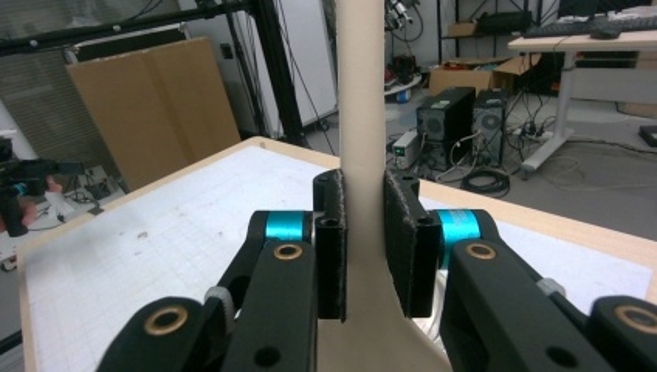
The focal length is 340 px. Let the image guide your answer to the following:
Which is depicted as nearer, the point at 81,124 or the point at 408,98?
the point at 81,124

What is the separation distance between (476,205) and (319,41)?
233.6cm

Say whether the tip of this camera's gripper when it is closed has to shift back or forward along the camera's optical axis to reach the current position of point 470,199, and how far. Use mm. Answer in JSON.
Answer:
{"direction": "forward", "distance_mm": 380}

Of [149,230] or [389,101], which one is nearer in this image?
[149,230]

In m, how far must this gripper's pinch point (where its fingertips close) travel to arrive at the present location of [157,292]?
0.432

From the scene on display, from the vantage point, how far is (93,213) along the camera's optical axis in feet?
2.342

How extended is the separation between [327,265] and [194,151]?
2.156 metres

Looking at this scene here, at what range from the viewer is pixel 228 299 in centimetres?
6.5

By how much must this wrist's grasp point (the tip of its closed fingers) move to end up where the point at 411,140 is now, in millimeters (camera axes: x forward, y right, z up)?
(1741, 448, 255)

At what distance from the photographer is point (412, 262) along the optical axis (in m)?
0.077

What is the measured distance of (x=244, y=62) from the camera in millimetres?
1664

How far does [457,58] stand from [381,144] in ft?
10.917

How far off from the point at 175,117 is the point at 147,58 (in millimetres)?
334

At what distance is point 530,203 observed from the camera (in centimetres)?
146.6

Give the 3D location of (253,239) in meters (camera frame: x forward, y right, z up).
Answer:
(0.081, -0.018, -0.013)

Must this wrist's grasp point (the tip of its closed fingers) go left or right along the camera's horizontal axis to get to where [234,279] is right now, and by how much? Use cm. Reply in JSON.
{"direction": "left", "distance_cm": 2.8}

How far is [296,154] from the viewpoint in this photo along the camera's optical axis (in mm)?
778

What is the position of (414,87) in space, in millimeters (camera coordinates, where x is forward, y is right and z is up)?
(3147, 806, 916)

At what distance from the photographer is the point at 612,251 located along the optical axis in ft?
1.179

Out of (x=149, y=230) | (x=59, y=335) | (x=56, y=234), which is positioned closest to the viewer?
(x=59, y=335)

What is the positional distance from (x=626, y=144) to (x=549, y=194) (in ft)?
1.974

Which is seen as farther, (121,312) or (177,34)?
(177,34)

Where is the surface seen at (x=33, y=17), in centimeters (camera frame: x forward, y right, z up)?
(182.0, -160.0, 91.0)

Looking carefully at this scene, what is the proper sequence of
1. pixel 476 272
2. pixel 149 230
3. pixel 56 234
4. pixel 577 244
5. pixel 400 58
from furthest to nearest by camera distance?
pixel 400 58
pixel 56 234
pixel 149 230
pixel 577 244
pixel 476 272

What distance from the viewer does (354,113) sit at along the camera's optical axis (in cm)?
10.0

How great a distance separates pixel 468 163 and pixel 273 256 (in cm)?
191.6

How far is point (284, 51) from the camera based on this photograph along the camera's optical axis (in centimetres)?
155.6
